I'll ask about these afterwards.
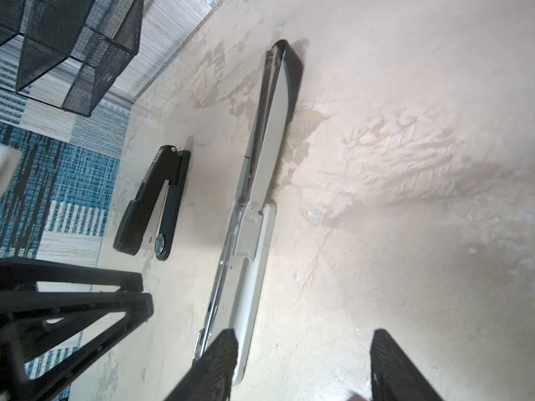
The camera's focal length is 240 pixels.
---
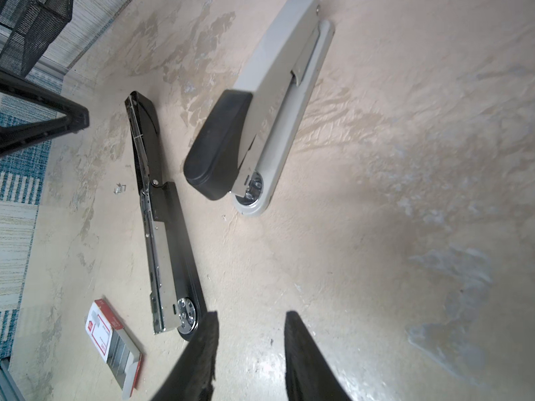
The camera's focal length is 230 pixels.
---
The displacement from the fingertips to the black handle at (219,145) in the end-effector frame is 1.7 cm to the left, 5.3 cm up and 7.2 cm forward.
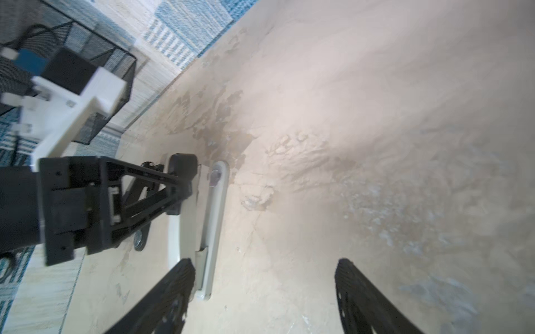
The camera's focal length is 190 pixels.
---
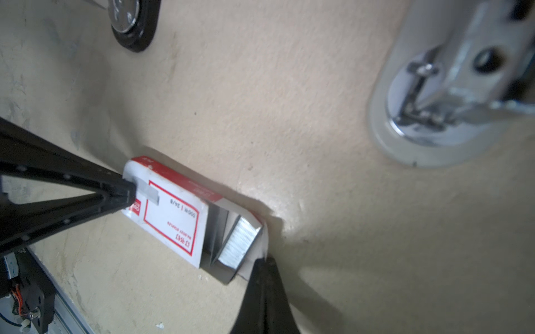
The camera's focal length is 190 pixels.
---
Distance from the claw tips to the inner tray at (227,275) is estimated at 1.9 cm.
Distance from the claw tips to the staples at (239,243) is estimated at 1.8 cm.
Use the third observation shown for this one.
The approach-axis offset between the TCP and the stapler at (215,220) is 11.7 cm.
